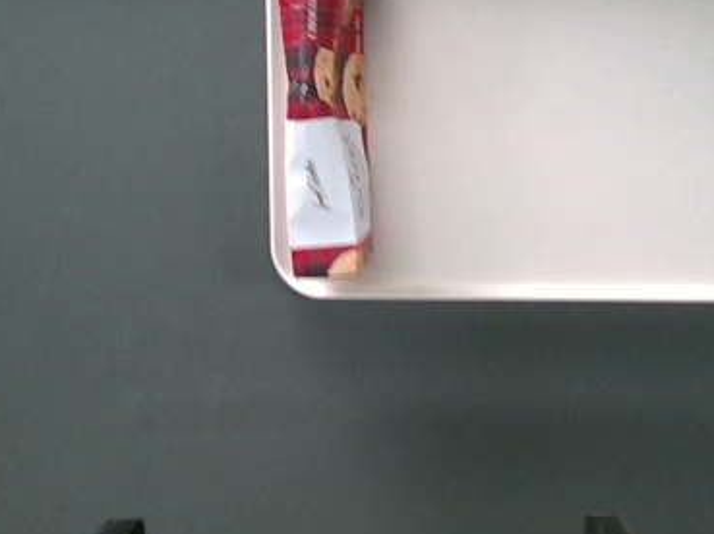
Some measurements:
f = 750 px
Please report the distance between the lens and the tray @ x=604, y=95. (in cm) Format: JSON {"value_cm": 47.6}
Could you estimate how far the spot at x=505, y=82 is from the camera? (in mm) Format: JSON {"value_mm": 480}
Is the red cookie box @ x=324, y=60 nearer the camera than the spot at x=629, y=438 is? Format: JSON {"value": true}
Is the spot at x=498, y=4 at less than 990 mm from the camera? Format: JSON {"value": true}
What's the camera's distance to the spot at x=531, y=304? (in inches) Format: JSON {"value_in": 19.8}
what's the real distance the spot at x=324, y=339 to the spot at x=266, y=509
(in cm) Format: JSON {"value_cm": 13.3}
